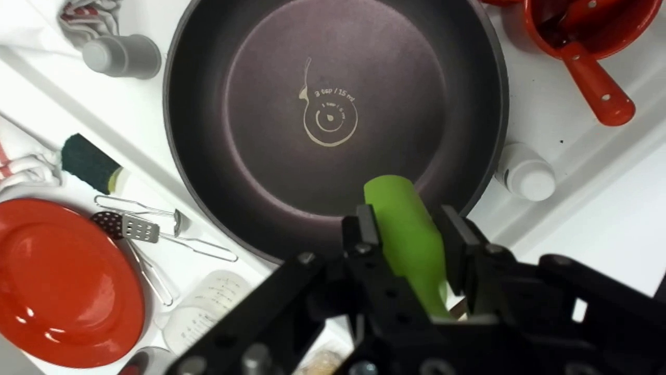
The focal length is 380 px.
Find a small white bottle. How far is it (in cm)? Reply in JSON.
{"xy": [528, 177], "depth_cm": 32.5}
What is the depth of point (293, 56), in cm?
38.3
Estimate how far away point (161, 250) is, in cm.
49.3
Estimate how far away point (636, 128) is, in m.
0.353
